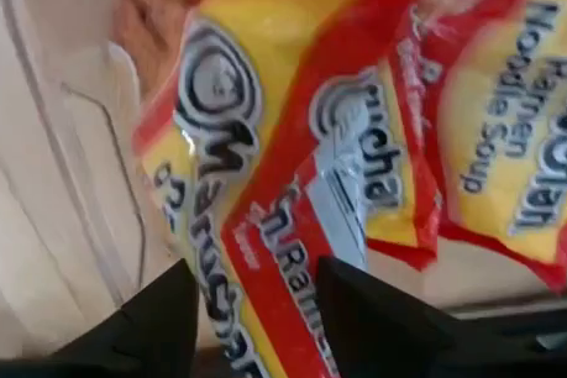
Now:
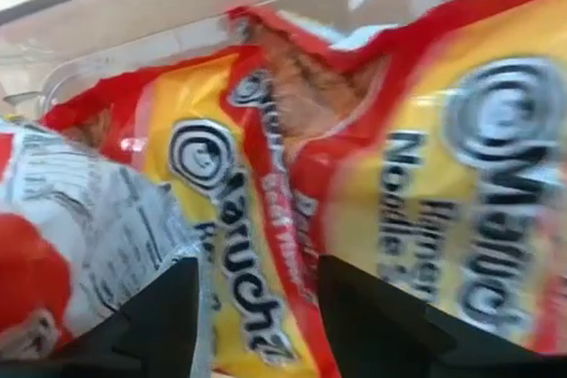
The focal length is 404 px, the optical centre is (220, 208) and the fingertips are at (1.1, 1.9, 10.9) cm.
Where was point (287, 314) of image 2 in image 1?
[406, 161]
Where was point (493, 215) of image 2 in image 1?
out of view
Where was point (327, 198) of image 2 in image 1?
[453, 65]
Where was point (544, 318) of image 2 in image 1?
out of view
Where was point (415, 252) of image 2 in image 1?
[518, 113]
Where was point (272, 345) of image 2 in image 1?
[387, 192]
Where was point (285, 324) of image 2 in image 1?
[403, 169]
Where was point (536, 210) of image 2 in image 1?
out of view
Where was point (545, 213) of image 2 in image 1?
out of view
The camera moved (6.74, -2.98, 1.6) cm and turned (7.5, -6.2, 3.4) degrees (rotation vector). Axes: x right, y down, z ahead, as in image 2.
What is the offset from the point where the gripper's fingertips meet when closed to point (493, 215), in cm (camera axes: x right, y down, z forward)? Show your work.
Match in image 1: out of view, so can't triangulate
Estimated depth ~ 9.5 cm
Right of the camera = (x - centre x) * depth / focal length = (493 - 220) * 9.5 / 404 = 6.4 cm
Down from the camera = (y - centre y) * depth / focal length = (215 - 208) * 9.5 / 404 = 0.2 cm
From the fingertips = (right, down, depth) - fingertips = (6.4, 0.2, 9.5) - (1.1, 1.9, 10.9) = (5.3, -1.7, -1.4) cm
Is that point where the fingertips would close? no
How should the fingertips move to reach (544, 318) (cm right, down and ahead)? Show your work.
Match in image 1: out of view, so can't triangulate
Estimated depth ~ 10.5 cm
Right of the camera = (x - centre x) * depth / focal length = (544 - 220) * 10.5 / 404 = 8.4 cm
Down from the camera = (y - centre y) * depth / focal length = (318 - 208) * 10.5 / 404 = 2.9 cm
From the fingertips = (right, down, depth) - fingertips = (8.4, 2.9, 10.5) - (1.1, 1.9, 10.9) = (7.3, 1.0, -0.4) cm
Is that point where the fingertips would close? no
